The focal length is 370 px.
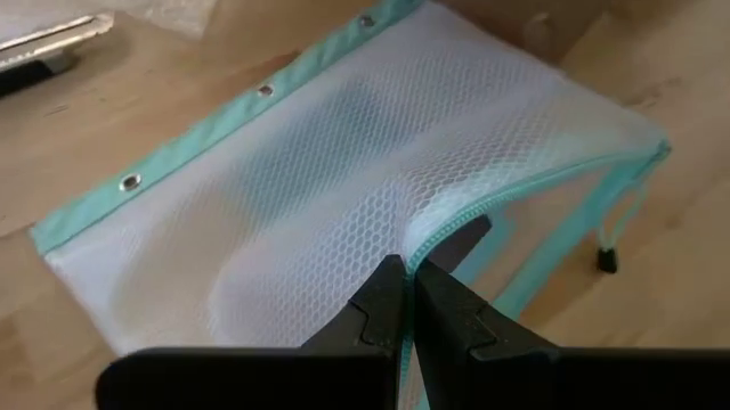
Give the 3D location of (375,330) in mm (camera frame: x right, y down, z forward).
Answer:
(1, 21, 62)

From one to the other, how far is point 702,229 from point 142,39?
444mm

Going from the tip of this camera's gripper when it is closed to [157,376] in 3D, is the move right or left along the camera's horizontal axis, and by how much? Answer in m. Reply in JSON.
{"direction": "left", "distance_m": 0.030}

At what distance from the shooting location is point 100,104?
0.816ft

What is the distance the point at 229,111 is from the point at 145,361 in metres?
0.241

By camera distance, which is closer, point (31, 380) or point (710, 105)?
point (31, 380)

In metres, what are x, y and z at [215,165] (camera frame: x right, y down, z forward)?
(-0.097, -0.027, 0.233)

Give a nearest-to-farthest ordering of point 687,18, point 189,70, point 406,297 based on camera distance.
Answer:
point 406,297
point 189,70
point 687,18

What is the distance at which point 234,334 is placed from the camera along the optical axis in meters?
0.193

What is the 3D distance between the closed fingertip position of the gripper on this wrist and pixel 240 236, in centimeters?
13.3

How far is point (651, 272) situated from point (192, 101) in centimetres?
34.8

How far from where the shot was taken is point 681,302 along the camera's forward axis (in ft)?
0.842

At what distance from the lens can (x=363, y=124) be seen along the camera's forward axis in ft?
0.780

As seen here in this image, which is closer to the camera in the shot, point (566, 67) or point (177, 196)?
point (177, 196)

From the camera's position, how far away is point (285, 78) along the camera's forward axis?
256 millimetres

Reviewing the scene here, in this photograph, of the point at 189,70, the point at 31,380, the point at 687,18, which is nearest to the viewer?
the point at 31,380

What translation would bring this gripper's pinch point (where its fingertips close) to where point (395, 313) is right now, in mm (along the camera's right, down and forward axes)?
(-5, 1, -40)

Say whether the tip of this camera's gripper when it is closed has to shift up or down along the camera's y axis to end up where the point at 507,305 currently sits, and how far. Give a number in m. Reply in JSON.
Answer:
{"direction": "down", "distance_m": 0.043}

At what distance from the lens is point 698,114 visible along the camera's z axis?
12.44 inches

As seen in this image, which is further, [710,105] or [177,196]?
[710,105]

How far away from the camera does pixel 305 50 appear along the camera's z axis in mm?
285

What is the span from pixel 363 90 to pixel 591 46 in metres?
0.227

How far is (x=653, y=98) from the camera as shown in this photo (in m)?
0.315

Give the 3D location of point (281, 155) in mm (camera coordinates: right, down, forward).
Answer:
(-55, -33, 234)

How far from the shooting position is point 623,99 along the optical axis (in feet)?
1.018

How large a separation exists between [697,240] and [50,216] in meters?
0.442

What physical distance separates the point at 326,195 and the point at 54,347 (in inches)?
6.70
